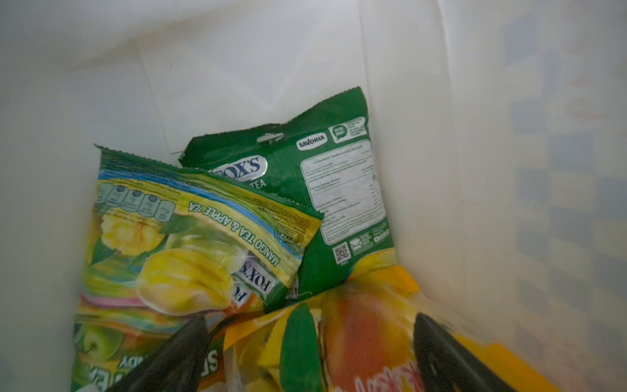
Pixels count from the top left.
Q1. Range to the green-yellow packs seen at (189, 244)?
(A) 0.276 m
(B) 0.129 m
(C) 0.591 m
A1. B

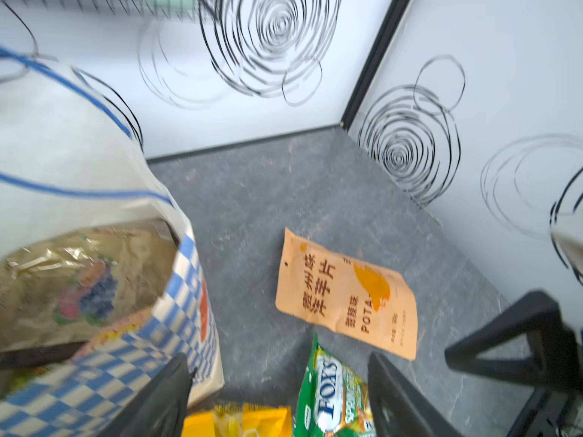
Q2. Range to point (296, 376)?
(A) 0.600 m
(B) 0.368 m
A2. B

